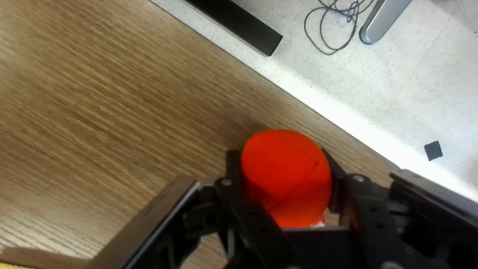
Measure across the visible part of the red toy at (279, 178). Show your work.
Real span: about 4.2 cm
Endpoints: (244, 180), (331, 176)
Span in the image = sqrt((331 - 244)^2 + (180 - 176)^2) = 87 px
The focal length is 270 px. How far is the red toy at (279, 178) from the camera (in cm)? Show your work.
Distance = focal length * real span / span in the image = 270 * 4.2 / 87 = 13.0 cm
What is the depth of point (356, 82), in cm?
88.8
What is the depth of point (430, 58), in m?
0.888
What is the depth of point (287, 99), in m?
0.165
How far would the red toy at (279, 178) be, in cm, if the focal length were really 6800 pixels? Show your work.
Distance = focal length * real span / span in the image = 6800 * 4.2 / 87 = 328.3 cm
